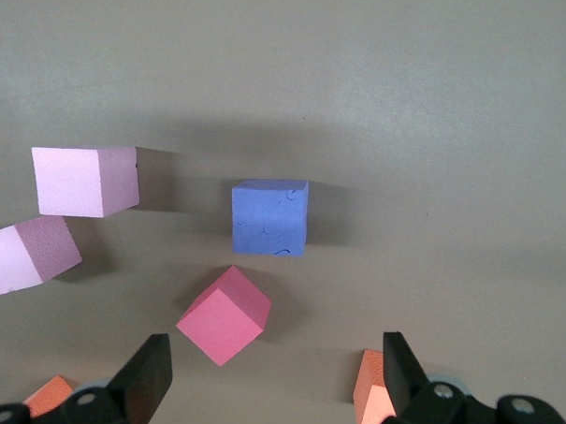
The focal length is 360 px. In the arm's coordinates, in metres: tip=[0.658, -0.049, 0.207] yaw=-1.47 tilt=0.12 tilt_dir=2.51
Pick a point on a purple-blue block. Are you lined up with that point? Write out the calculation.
Purple-blue block: pixel (268, 207)
Where the gripper would land: (301, 239)
Error right in the image ≈ -0.027 m
Error up in the image ≈ 0.028 m
Image right, in the arm's axes = (cos(yaw), sin(yaw)) = (cos(-1.47), sin(-1.47)) = (0.101, -0.995)
Image up, in the arm's axes = (-sin(yaw), cos(yaw)) = (0.995, 0.101)
Move = error right × image right + error up × image up = -0.027 × (0.101, -0.995) + 0.028 × (0.995, 0.101) = (0.025, 0.030) m
Target = tip + move = (0.658, -0.049) + (0.025, 0.030) = (0.683, -0.019) m
Length of the move = √(0.025² + 0.030²) = 0.039 m
Lined up (within 0.02 m)? 0.039 ≥ 0.02, so no
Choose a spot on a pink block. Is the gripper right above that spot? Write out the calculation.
Pink block: pixel (227, 316)
Where the gripper would land: (301, 239)
Error right in the image ≈ -0.069 m
Error up in the image ≈ -0.075 m
Image right, in the arm's axes = (cos(yaw), sin(yaw)) = (cos(-1.47), sin(-1.47)) = (0.101, -0.995)
Image up, in the arm's axes = (-sin(yaw), cos(yaw)) = (0.995, 0.101)
Move = error right × image right + error up × image up = -0.069 × (0.101, -0.995) + (-0.075) × (0.995, 0.101) = (-0.082, 0.061) m
Target = tip + move = (0.658, -0.049) + (-0.082, 0.061) = (0.576, 0.012) m
Length of the move = √((-0.082)² + 0.061²) = 0.102 m
Lined up (within 0.02 m)? 0.102 ≥ 0.02, so no
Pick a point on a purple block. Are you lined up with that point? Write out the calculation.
Purple block: pixel (38, 249)
Where the gripper would land: (301, 239)
Error right in the image ≈ -0.253 m
Error up in the image ≈ -0.016 m
Image right, in the arm's axes = (cos(yaw), sin(yaw)) = (cos(-1.47), sin(-1.47)) = (0.101, -0.995)
Image up, in the arm's axes = (-sin(yaw), cos(yaw)) = (0.995, 0.101)
Move = error right × image right + error up × image up = -0.253 × (0.101, -0.995) + (-0.016) × (0.995, 0.101) = (-0.041, 0.250) m
Target = tip + move = (0.658, -0.049) + (-0.041, 0.250) = (0.617, 0.201) m
Length of the move = √((-0.041)² + 0.250²) = 0.253 m
Lined up (within 0.02 m)? 0.253 ≥ 0.02, so no
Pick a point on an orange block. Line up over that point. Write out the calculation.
Orange block: pixel (370, 396)
Where the gripper would land: (301, 239)
Error right in the image ≈ 0.065 m
Error up in the image ≈ -0.155 m
Image right, in the arm's axes = (cos(yaw), sin(yaw)) = (cos(-1.47), sin(-1.47)) = (0.101, -0.995)
Image up, in the arm's axes = (-sin(yaw), cos(yaw)) = (0.995, 0.101)
Move = error right × image right + error up × image up = 0.065 × (0.101, -0.995) + (-0.155) × (0.995, 0.101) = (-0.148, -0.080) m
Target = tip + move = (0.658, -0.049) + (-0.148, -0.080) = (0.510, -0.129) m
Length of the move = √((-0.148)² + (-0.080)²) = 0.168 m
Lined up before moving (within 0.02 m)? 0.168 ≥ 0.02, so no
